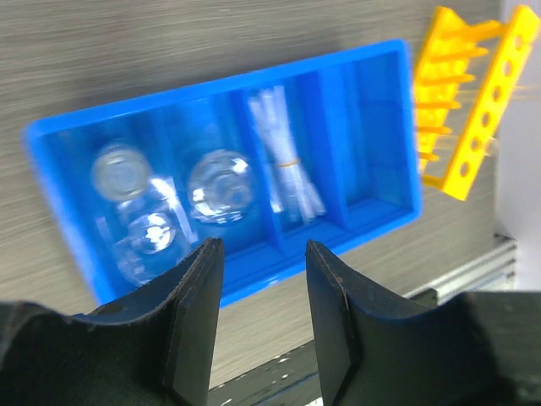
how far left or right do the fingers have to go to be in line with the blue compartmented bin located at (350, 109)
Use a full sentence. The horizontal offset in the image from the tool tip to the blue compartmented bin located at (350, 109) is 0.105 m to the right.
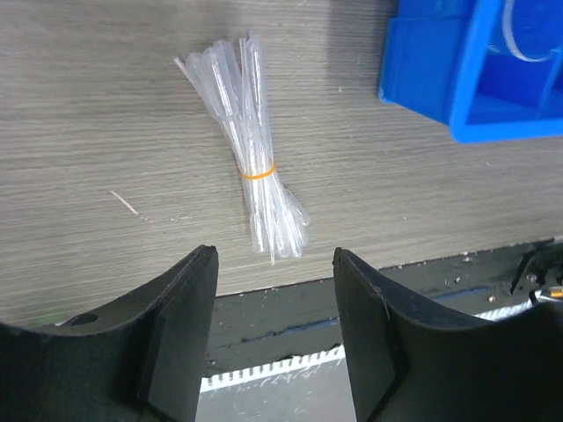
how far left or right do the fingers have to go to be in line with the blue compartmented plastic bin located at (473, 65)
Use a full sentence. The horizontal offset in the image from the tool tip to the blue compartmented plastic bin located at (473, 65) is 0.098 m to the right.
